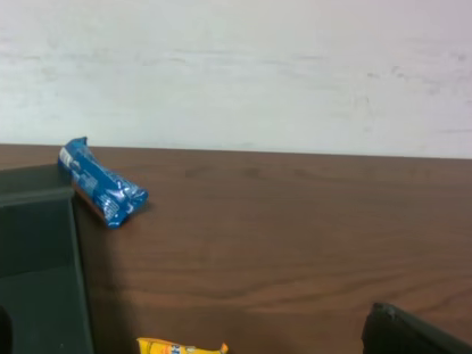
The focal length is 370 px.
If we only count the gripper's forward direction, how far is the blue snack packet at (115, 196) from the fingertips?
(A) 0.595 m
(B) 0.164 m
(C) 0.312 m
C
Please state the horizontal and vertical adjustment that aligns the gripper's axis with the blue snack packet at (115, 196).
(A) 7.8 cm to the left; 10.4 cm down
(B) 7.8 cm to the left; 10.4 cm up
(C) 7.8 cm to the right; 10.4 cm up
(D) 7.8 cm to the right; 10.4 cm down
A
